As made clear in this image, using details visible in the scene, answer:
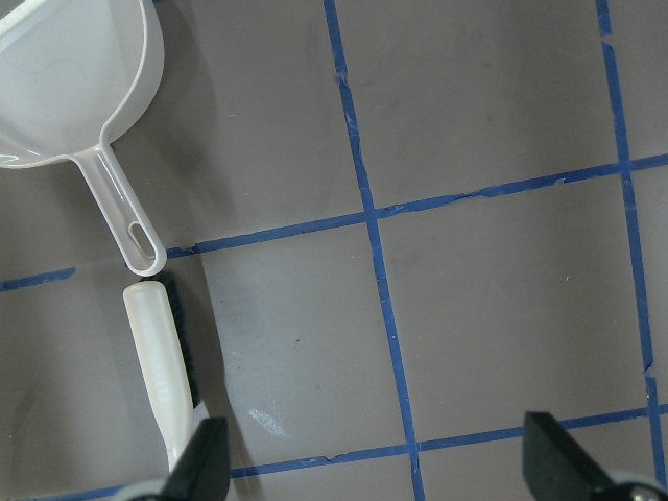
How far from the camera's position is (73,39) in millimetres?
460

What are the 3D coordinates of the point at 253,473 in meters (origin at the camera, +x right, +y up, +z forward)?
(-0.087, -0.232, 0.506)

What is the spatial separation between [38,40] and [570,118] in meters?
0.506

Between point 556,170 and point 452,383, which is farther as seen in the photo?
point 452,383

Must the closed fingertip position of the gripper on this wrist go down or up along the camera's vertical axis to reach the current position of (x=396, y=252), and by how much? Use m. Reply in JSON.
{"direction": "up", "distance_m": 0.056}

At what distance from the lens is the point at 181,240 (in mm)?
480

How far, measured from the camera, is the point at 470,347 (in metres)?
0.475

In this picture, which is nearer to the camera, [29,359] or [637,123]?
[637,123]

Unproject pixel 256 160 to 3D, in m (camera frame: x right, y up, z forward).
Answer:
(-0.077, 0.087, 0.465)

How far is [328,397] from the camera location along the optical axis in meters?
0.490

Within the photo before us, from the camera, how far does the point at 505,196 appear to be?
455mm

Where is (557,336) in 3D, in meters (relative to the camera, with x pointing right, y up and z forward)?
(0.214, -0.083, 0.468)

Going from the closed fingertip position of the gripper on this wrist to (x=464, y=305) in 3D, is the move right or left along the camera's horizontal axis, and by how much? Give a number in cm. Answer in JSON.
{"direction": "right", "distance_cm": 11.3}

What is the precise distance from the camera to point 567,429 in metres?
0.479

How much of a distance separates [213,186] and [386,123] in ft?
0.578

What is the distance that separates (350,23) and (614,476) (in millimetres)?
509

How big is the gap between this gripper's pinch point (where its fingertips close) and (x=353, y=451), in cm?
36.7

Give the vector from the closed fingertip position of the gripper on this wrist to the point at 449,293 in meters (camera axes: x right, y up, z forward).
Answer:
(0.098, 0.016, 0.309)

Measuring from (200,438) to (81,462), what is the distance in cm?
48.8

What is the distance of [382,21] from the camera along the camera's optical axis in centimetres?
44.1

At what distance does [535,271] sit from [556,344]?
7.5 cm

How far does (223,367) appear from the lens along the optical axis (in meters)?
0.493

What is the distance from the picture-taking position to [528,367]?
1.555ft

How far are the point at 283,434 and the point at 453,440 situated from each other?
0.173 meters
